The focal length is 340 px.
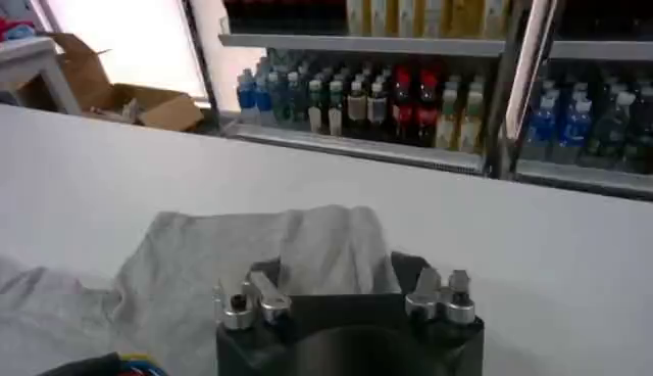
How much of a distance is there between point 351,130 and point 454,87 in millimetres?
351

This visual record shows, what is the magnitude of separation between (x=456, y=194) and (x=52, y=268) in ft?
1.027

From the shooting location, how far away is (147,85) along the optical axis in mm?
2332

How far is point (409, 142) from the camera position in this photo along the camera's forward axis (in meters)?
1.100

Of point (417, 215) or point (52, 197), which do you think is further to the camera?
point (52, 197)

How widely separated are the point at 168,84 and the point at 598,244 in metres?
2.511

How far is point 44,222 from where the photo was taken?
0.286 m

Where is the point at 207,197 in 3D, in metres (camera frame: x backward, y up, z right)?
(-0.299, -0.003, -0.109)

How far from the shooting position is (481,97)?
958mm

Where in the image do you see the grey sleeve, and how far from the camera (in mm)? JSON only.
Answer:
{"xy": [255, 250], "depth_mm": 244}

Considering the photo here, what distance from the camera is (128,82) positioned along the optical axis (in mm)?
2389

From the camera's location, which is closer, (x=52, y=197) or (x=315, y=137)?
(x=52, y=197)

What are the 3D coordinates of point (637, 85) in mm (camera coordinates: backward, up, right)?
(-872, 284, 799)

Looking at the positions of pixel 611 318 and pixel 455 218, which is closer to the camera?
pixel 611 318

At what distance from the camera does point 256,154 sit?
351 mm

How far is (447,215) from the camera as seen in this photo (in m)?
0.259

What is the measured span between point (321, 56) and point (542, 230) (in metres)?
1.161

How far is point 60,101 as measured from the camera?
105.3cm
